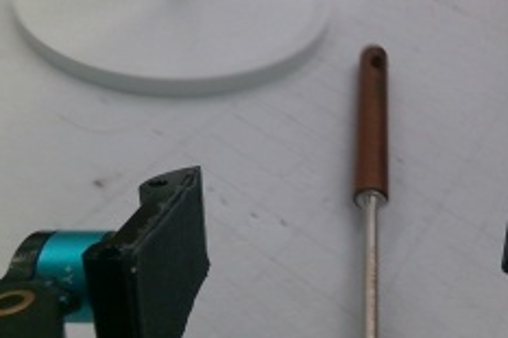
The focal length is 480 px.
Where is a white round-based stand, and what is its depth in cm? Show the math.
Position in the image: (168, 20)
Endpoints: (14, 4), (325, 4)
Span in the image = 325 - 14 = 311 px
Physical span ≈ 19.8 cm
Depth = focal length · physical span / span in the image = 480 · 19.8 / 311 = 30.6 cm
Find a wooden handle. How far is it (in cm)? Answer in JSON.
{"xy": [371, 77], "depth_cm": 27.8}
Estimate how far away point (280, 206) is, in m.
0.23
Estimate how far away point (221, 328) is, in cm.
18.8
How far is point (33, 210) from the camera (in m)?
0.21
